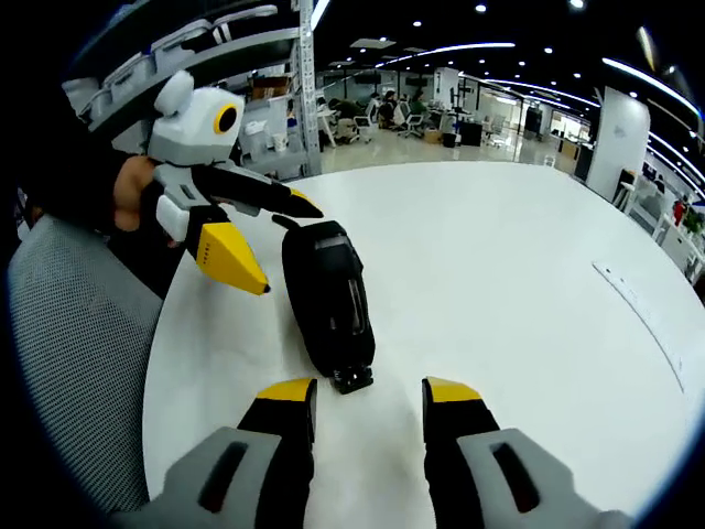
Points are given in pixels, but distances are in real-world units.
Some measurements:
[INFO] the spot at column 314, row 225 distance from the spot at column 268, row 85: 1129 millimetres
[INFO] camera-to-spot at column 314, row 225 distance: 141 millimetres
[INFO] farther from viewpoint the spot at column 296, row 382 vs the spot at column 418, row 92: the spot at column 418, row 92
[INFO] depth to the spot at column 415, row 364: 156 millimetres
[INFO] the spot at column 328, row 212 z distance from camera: 333 millimetres
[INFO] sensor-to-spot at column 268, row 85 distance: 775 millimetres
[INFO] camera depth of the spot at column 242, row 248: 106 millimetres
